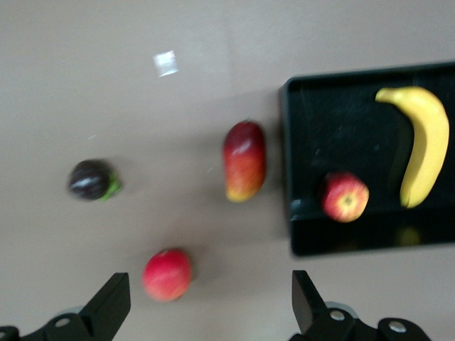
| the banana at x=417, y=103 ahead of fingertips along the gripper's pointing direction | 9.2 inches |
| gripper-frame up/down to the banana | up: 5.6 inches |
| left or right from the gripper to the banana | right |
